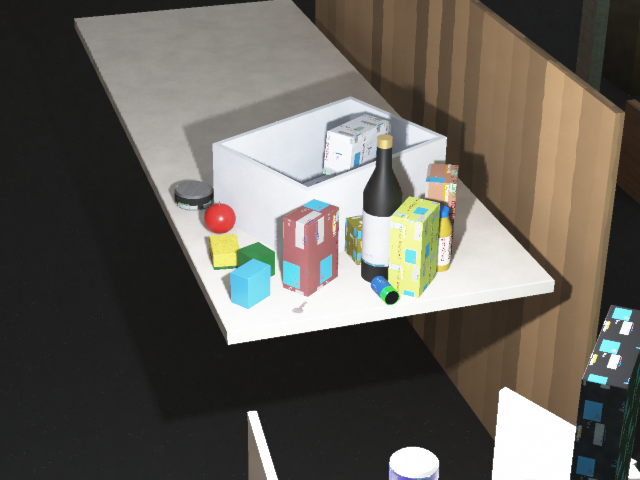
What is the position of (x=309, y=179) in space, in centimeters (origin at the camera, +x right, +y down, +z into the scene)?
(-2.4, -13.7, 310.9)

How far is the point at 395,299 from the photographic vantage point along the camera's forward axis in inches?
103.80

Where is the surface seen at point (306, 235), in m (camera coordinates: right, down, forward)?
(-0.026, -0.009, 2.599)

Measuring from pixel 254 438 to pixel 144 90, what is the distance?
1.69 m

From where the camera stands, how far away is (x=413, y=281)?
104.34 inches

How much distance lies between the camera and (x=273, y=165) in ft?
9.88

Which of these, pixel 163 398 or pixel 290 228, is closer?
pixel 290 228

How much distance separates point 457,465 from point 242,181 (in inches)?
37.04

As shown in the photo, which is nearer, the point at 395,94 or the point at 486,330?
the point at 486,330

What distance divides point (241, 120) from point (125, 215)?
111.5 centimetres

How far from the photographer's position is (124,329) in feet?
12.51

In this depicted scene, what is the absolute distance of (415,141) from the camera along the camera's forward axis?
2985mm

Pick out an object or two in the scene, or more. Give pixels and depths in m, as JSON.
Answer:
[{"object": "sponge", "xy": [224, 251], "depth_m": 2.749}]

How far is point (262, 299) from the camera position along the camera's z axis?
264.7cm

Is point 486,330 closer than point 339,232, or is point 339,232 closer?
point 339,232

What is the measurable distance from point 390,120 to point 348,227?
354 millimetres

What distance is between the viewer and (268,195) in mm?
2790

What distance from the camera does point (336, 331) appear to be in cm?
381.8
